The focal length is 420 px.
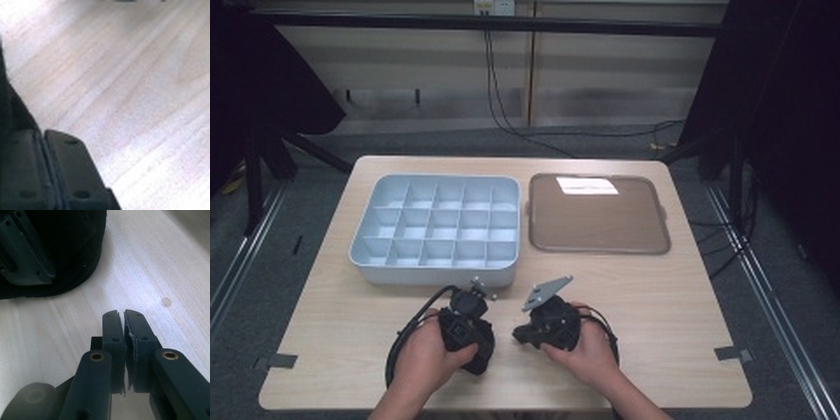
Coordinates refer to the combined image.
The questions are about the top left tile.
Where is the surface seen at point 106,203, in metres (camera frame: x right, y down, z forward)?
(0.000, 0.018, 0.077)

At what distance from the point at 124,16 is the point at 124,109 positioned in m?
0.030

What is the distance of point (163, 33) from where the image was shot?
149 mm

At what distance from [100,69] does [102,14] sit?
0.69 inches

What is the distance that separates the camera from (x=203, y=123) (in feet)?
0.515

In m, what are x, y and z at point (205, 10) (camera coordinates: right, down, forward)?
(0.033, -0.032, 0.159)

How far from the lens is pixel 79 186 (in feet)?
0.265

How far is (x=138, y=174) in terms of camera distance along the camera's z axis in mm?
142

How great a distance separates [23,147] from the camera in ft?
0.294

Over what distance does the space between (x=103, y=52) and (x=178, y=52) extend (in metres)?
0.029

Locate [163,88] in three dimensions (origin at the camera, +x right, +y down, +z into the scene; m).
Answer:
(0.018, -0.005, 0.149)

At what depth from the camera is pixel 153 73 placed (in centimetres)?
14.7

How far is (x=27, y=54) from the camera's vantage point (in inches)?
4.85

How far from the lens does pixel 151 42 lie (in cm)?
14.7

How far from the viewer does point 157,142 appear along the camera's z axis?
14.7 cm
